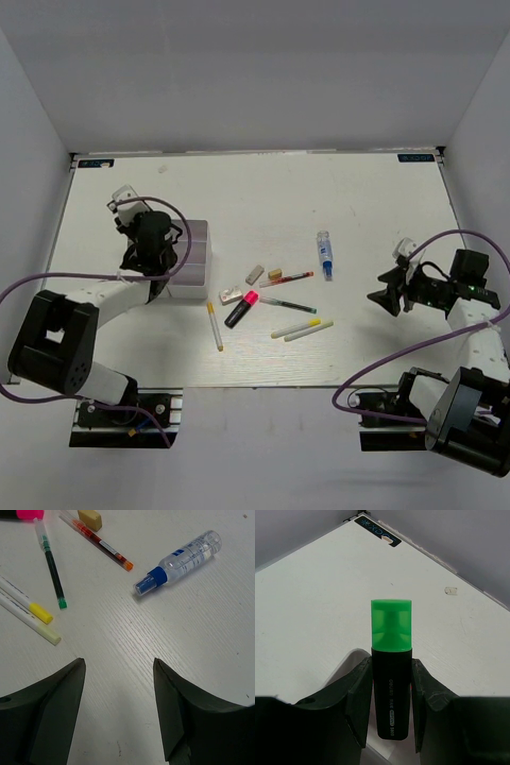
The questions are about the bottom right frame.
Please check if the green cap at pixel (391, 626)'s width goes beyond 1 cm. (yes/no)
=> Yes
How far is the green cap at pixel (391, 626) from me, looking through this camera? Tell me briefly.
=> The depth of the green cap at pixel (391, 626) is 12.3 cm.
